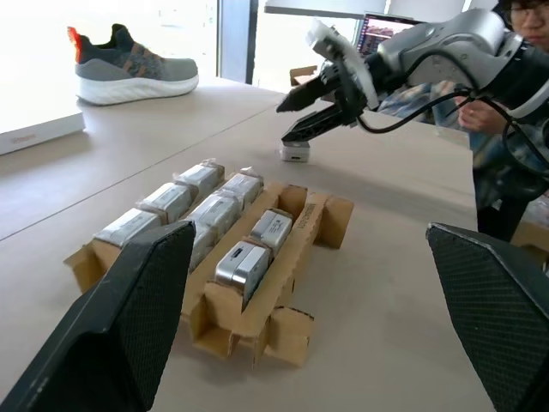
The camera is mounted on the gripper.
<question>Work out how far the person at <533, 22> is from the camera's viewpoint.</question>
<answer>The camera is 89.5 centimeters from the person at <533, 22>.</answer>
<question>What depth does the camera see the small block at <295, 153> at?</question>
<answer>That's 46.4 centimeters.</answer>
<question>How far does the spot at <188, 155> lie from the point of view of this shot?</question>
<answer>Somewhere near 45.2 centimeters.</answer>
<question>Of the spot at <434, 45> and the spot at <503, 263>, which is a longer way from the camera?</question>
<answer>The spot at <434, 45> is further away.</answer>
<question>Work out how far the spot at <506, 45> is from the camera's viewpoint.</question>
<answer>About 32.2 centimeters.</answer>
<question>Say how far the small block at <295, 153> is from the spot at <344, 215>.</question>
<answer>It comes to 18.6 centimeters.</answer>
